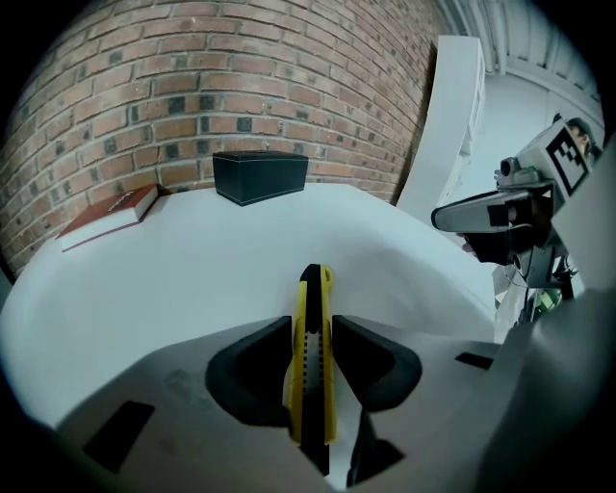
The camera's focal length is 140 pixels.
Input: The spot at (287, 300) — depth?
A) 0.277 meters B) 0.131 meters
Output: B
Input: What's the camera's distance to the spot at (427, 226)?
A) 0.925 meters B) 0.358 meters C) 0.575 meters
Output: B
Input: From where this photo was taken, how far away is the spot at (390, 158)?
A) 0.681 meters B) 1.319 meters C) 4.947 meters D) 2.554 meters
Output: A
Input: Any idea how far the spot at (346, 155) is from the spot at (427, 226)?
A) 0.415 meters B) 1.622 meters C) 0.820 meters D) 3.210 meters
Output: A
Input: Does the spot at (258, 192) lie beyond 0.6 meters of the camera?
A) No B) Yes
Output: A
